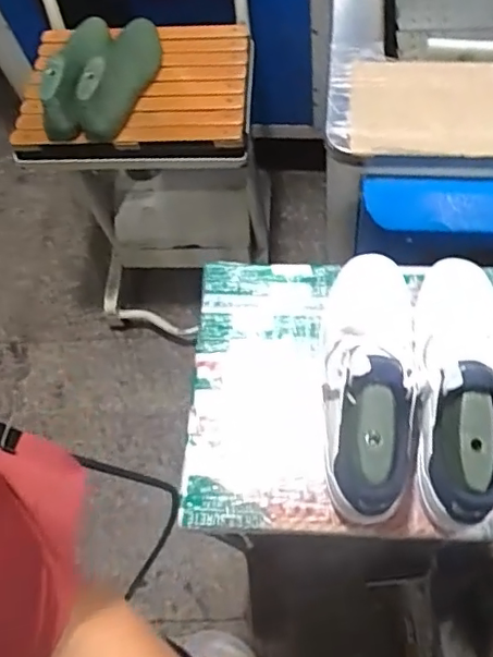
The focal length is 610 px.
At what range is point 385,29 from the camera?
0.94 meters

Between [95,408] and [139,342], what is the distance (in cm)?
18.3

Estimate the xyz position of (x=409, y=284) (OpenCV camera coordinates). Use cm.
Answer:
(21.2, -5.8, 77.9)

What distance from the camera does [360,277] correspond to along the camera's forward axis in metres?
0.76

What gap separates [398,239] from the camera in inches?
33.92

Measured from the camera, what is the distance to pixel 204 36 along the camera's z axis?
42.14 inches

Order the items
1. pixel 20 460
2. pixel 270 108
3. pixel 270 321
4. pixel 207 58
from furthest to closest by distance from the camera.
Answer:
pixel 270 108, pixel 207 58, pixel 270 321, pixel 20 460

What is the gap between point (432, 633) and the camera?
1.01 metres

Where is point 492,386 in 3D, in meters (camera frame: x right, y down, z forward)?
(0.235, 0.053, 0.579)

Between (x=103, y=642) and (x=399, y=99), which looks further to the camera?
(x=399, y=99)

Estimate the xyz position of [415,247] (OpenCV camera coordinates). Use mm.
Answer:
(247, -119, 871)

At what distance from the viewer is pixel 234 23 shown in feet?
3.57

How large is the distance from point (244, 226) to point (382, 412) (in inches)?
37.27

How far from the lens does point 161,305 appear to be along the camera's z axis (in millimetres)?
1634

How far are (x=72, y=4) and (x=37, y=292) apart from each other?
75.5 cm

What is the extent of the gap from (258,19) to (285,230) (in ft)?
2.09

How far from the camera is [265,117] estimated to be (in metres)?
1.49

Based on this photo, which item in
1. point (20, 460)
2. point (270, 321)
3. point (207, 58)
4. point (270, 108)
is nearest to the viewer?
point (20, 460)

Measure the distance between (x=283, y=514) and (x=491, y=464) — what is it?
9.21 inches

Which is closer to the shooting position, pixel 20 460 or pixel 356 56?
pixel 20 460

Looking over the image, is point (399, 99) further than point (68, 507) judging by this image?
Yes

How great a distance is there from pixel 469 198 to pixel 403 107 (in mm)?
154

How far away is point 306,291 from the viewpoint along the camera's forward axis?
0.78m
